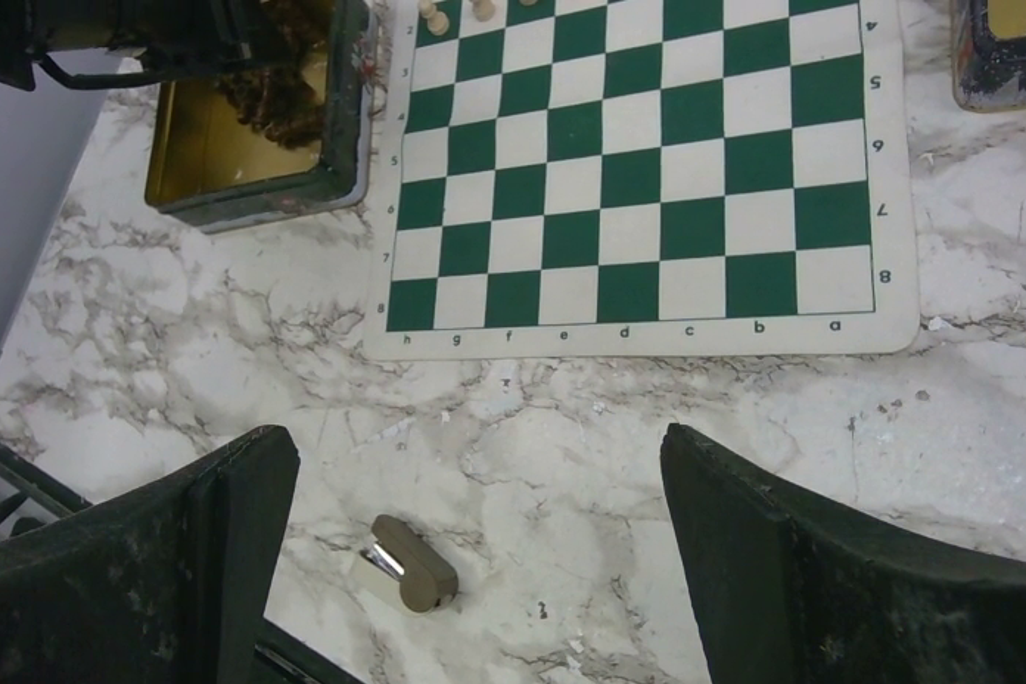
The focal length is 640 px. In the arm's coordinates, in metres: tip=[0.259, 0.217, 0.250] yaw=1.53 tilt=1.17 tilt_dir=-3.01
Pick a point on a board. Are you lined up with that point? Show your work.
Board: pixel (639, 198)
Spot straight below the gripper: (650, 493)
Offset right in the image ≈ 0.008 m
Offset up in the image ≈ 0.176 m
Image right, in the arm's axes = (cos(yaw), sin(yaw)) = (cos(1.53), sin(1.53)) = (0.041, 0.999)
Image up, in the arm's axes = (-sin(yaw), cos(yaw)) = (-0.999, 0.041)
Move = offset right * image right + offset up * image up = 0.008 * (0.041, 0.999) + 0.176 * (-0.999, 0.041) = (-0.175, 0.015) m
New position = tip + move = (0.259, 0.217) + (-0.175, 0.015) = (0.084, 0.232) m
Distance to move = sqrt((-0.175)^2 + 0.015^2) = 0.176 m
Lined up (within 0.02 m)? 0.176 >= 0.02, so no
